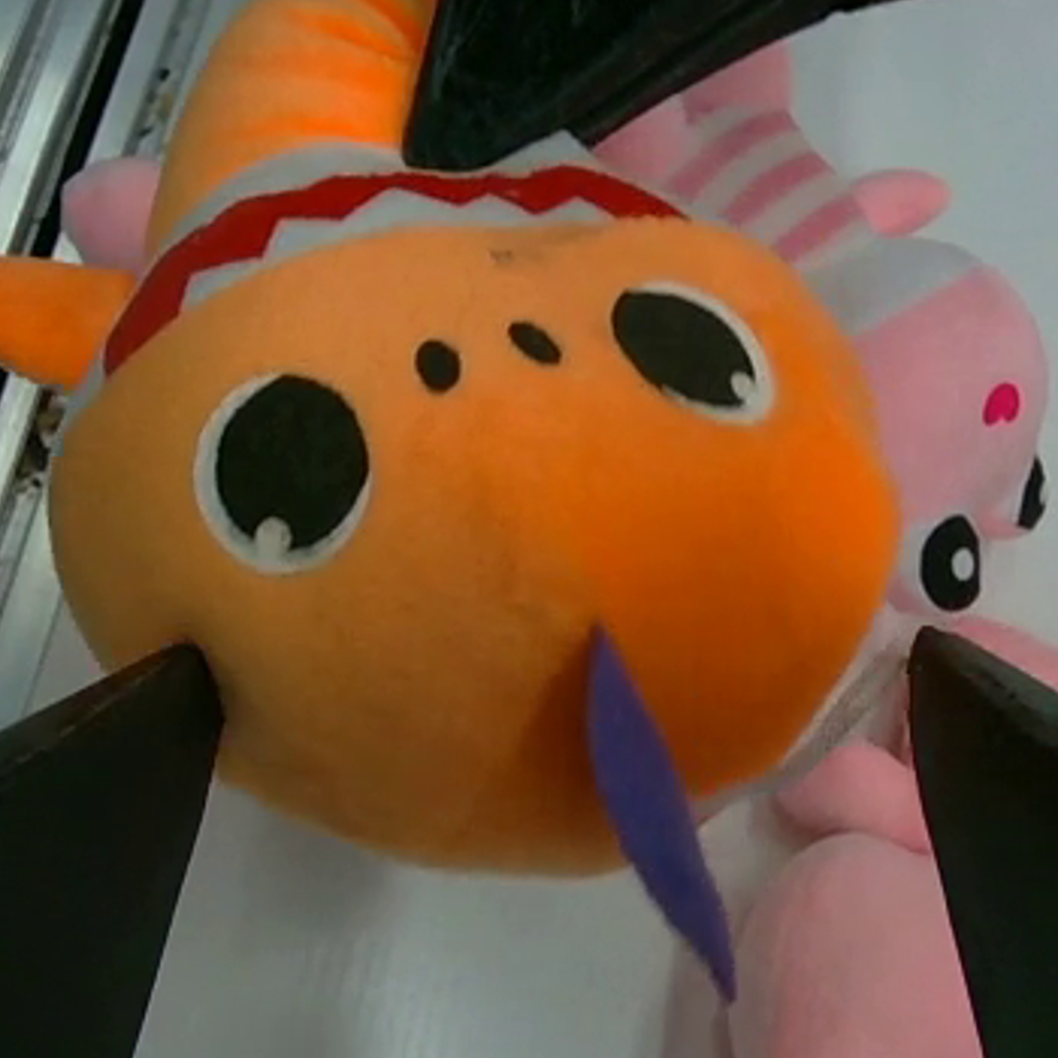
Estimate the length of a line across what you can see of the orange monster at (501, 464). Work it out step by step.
True size ≈ 9.9 cm
Opposite edges: (222, 759), (723, 230)
Size in the image = √((723 - 222)² + (759 - 230)²) = 729 px
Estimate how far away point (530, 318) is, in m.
0.148
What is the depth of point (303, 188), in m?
0.170
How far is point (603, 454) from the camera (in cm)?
14.0
